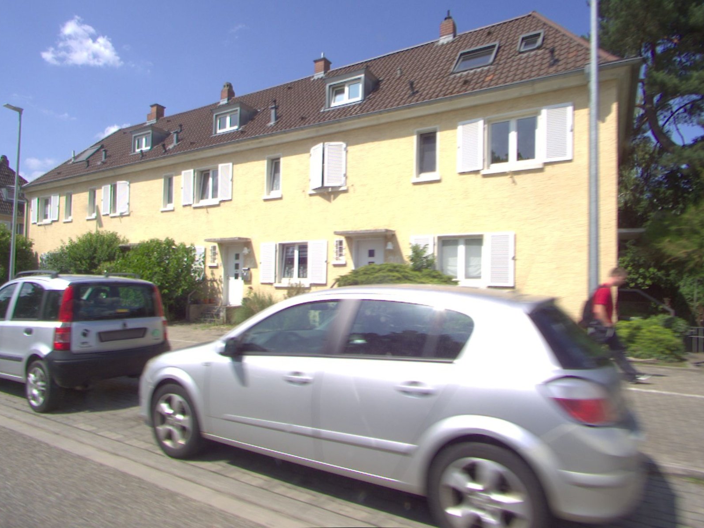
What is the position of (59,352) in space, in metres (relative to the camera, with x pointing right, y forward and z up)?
(-3.27, 4.83, -0.95)

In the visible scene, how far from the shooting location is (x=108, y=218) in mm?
20006

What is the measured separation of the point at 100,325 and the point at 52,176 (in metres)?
23.2

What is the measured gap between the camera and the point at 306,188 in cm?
1421

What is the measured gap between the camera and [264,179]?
15202 mm

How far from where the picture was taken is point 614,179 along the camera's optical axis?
384 inches

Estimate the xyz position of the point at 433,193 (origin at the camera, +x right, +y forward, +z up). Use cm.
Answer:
(224, 1196, 188)

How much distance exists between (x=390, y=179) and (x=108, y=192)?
47.3 feet

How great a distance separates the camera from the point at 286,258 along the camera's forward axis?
14.8 m

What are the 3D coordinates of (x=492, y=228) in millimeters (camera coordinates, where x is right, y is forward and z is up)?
(3610, 11078, 878)

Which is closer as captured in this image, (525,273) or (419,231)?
(525,273)

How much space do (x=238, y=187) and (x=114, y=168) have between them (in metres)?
7.38

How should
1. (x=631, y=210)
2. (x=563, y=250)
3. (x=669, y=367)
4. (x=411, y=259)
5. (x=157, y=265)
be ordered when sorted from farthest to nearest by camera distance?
1. (x=631, y=210)
2. (x=157, y=265)
3. (x=411, y=259)
4. (x=563, y=250)
5. (x=669, y=367)

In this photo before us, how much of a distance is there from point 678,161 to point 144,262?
17608 millimetres

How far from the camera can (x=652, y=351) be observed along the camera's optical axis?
25.9ft

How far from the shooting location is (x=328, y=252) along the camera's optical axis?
537 inches

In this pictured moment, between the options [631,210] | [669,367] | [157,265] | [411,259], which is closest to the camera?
[669,367]

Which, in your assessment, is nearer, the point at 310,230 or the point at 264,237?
the point at 310,230

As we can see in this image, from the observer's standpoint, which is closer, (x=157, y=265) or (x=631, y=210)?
(x=157, y=265)

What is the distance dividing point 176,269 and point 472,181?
1012 cm

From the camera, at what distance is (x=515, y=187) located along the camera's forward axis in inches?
427

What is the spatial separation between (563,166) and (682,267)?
15.6 ft

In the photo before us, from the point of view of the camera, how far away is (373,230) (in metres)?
12.1
